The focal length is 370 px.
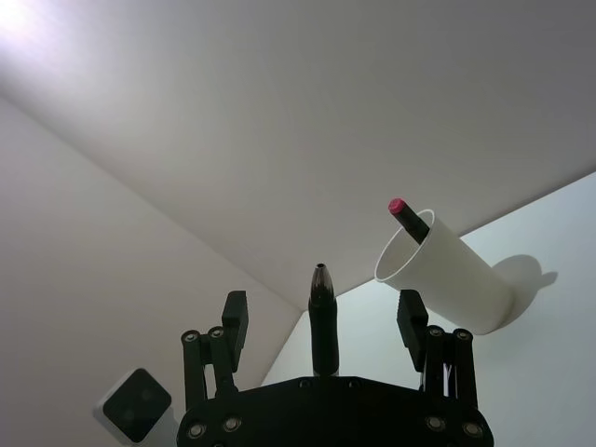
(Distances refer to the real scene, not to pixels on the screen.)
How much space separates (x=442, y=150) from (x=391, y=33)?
15.1 cm

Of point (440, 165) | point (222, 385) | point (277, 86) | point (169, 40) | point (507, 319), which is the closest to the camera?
point (222, 385)

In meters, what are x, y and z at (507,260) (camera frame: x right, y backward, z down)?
(0.225, -0.395, 0.040)

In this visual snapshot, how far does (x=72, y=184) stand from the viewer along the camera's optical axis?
39.71 inches

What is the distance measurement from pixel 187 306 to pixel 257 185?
0.483 m

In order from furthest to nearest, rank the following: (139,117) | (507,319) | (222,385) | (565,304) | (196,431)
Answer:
1. (139,117)
2. (507,319)
3. (565,304)
4. (222,385)
5. (196,431)

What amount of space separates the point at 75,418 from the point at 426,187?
90.1cm

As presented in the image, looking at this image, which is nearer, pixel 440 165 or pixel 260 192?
pixel 440 165

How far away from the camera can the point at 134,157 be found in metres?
0.892

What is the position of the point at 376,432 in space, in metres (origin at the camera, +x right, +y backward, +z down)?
(0.021, -0.101, 0.058)

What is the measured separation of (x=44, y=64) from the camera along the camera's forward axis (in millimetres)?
783

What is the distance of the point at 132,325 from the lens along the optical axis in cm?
93.8

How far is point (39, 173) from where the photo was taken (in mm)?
985

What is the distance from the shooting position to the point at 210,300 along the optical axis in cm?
104.1

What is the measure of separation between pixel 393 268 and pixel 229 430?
306mm

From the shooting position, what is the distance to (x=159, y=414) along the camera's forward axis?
0.925 feet

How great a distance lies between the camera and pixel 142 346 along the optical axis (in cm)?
92.8

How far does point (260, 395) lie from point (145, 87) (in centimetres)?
67.3

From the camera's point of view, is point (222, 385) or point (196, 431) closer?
point (196, 431)

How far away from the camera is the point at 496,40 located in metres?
0.325

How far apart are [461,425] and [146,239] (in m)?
1.046

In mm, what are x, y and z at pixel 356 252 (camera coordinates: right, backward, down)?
(110, -716, 57)
